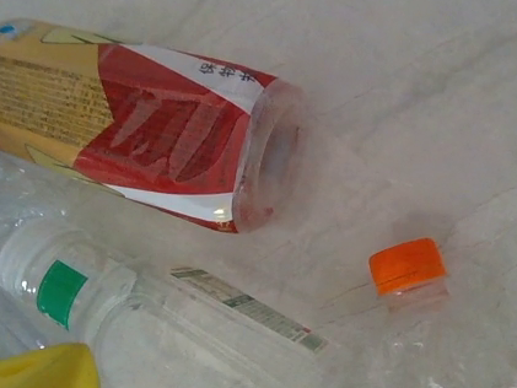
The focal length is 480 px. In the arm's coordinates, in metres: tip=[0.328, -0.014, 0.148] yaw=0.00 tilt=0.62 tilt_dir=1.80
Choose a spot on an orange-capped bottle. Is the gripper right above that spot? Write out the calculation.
Orange-capped bottle: pixel (432, 380)
Spot straight below the gripper: (378, 304)
Gap right in the picture ≈ 0.022 m
Gap up in the picture ≈ -0.026 m
Picture right, in the arm's axes = (cos(yaw), sin(yaw)) = (cos(0.00), sin(0.00)) = (1.000, 0.000)
Picture up, in the arm's axes = (-sin(yaw), cos(yaw)) = (0.000, 1.000)
Move = gap right × picture right + gap up × picture up = 0.022 × (1.000, 0.000) + (-0.026) × (0.000, 1.000) = (0.022, -0.026) m
New position = tip + move = (0.328, -0.014) + (0.022, -0.026) = (0.350, -0.040) m
Distance to move = √(0.022² + (-0.026)²) = 0.034 m
Lined up (within 0.02 m)? 0.034 ≥ 0.02, so no
